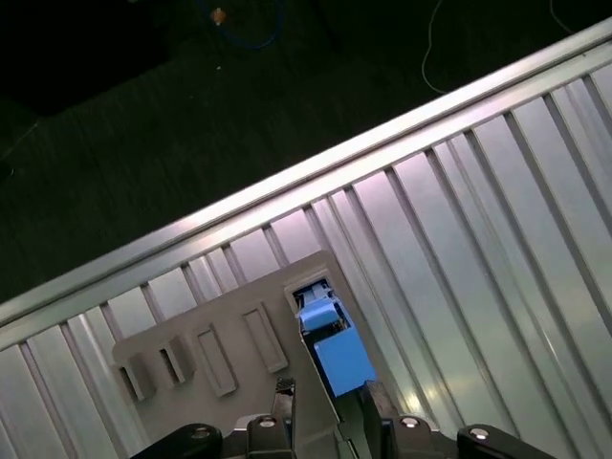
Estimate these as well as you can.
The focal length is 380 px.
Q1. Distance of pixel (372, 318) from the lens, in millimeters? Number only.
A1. 332

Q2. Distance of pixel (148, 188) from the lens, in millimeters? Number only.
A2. 1141

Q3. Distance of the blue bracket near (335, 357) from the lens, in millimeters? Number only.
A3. 174

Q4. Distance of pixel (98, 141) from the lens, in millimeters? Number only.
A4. 1147

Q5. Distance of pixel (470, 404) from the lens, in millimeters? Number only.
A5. 330

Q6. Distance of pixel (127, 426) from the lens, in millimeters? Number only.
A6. 326

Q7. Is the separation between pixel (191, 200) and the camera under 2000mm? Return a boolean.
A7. True

